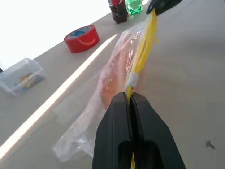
<question>What's the camera-distance offset of the point at (28, 83) beyond the point at (56, 151), in cm? A rough figure will do. Tell me briefly.</question>
<answer>Something like 18 cm.</answer>
<question>The point at (4, 97) is how far from the camera, in cm? A rough figure will do. Answer in a sentence.</question>
<answer>That's 39 cm.</answer>
<question>What distance is the point at (40, 137) from the camera at, in cm? A rough figure will do. Tell me briefly.</question>
<answer>Close to 23 cm.</answer>
<question>What distance is the point at (132, 17) from the camera at, in cm? A rough figure will do. Answer in a sentence.</question>
<answer>I'd say 57 cm.</answer>
